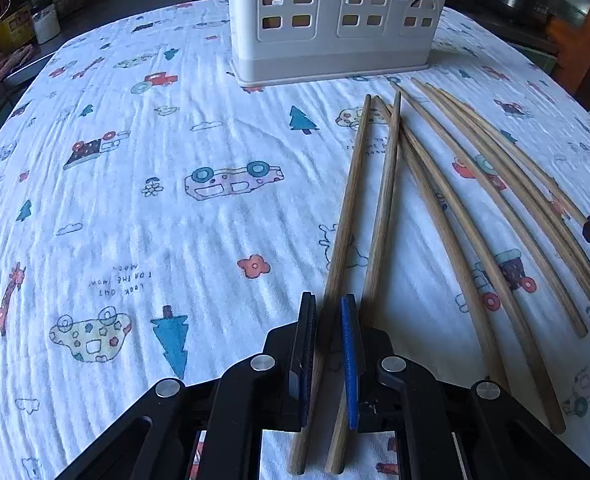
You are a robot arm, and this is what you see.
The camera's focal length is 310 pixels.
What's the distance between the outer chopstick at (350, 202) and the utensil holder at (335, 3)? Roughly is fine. Around 15cm.
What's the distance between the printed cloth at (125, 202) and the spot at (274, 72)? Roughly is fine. Around 15cm.
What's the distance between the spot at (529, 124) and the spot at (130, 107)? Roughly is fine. Around 37cm.
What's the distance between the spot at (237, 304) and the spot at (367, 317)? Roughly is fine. Around 6cm.
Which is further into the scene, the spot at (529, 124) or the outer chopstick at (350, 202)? The spot at (529, 124).
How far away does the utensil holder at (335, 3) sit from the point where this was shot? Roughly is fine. Around 18cm.
